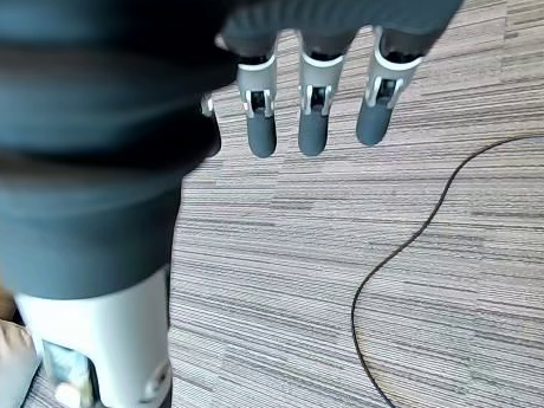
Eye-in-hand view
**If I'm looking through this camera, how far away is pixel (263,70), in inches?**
5.1 inches

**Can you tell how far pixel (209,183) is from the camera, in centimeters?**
101.9 centimeters

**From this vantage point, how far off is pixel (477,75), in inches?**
30.5 inches

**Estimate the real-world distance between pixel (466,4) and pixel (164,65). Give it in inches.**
40.0 inches

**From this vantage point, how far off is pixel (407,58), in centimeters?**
12.4 centimeters

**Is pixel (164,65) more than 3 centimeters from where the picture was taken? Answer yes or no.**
yes

